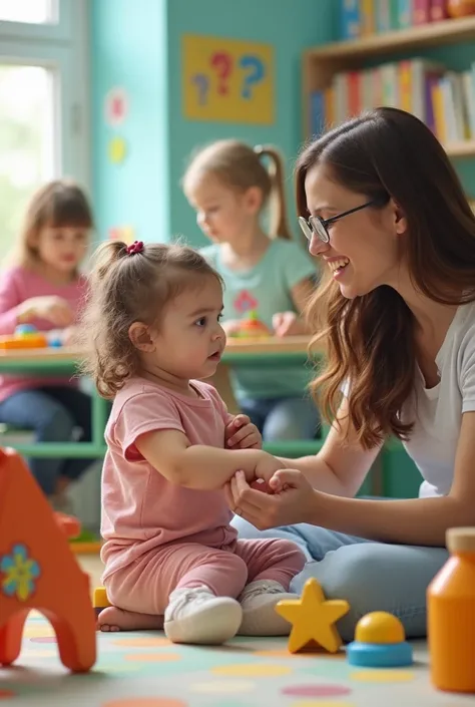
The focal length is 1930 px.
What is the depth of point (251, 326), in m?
3.395
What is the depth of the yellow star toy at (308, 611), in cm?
209.0
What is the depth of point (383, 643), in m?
2.006
